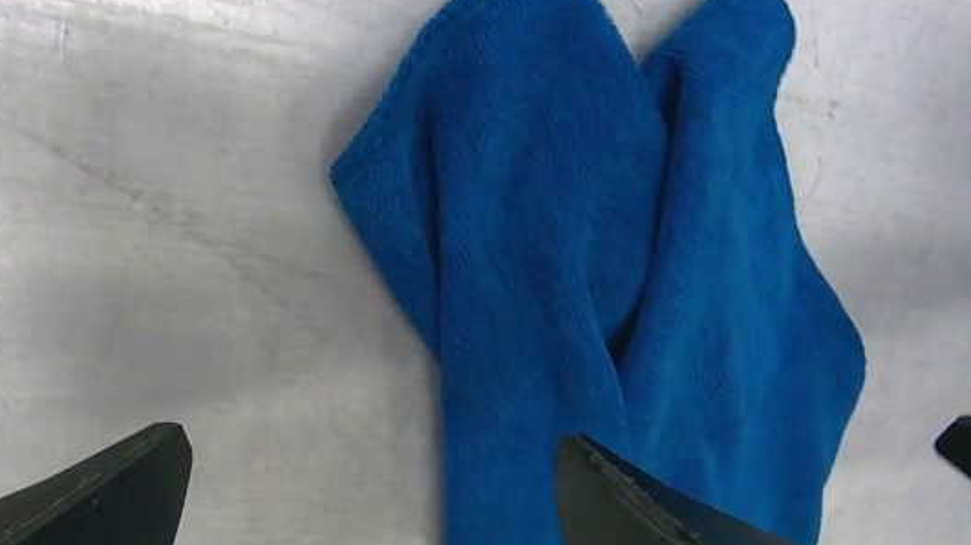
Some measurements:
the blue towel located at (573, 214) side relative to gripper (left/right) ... Right.
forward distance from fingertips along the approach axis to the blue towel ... 6.6 cm.
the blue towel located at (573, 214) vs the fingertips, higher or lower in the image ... Higher.
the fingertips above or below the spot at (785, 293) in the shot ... Below.
